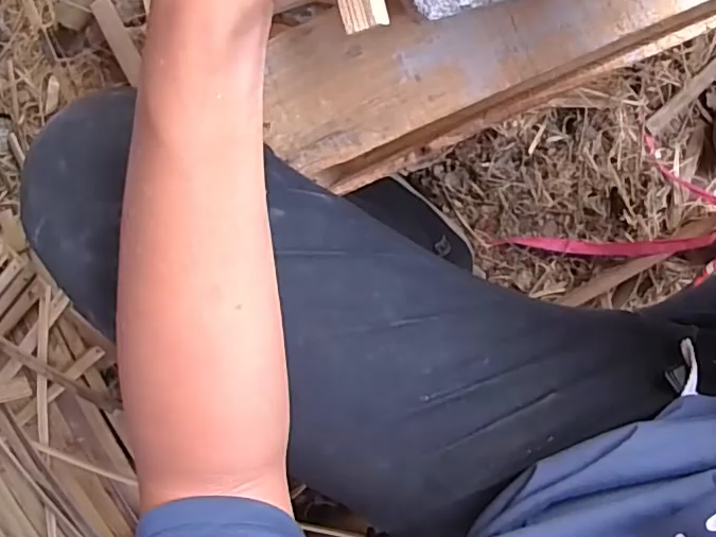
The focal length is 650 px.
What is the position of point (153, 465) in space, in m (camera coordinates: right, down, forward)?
(-0.101, 0.094, 0.292)

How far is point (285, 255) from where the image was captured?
357 millimetres

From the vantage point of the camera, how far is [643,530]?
29.5cm

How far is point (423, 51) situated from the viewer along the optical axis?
375 millimetres

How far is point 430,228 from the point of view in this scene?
65.6 centimetres

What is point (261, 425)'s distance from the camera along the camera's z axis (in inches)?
11.79

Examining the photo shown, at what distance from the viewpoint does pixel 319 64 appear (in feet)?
1.289

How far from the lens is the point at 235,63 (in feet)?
0.742

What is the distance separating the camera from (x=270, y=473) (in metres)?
0.320

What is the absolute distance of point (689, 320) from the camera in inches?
15.25

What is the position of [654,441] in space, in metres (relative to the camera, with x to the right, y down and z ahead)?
(0.154, 0.099, 0.320)
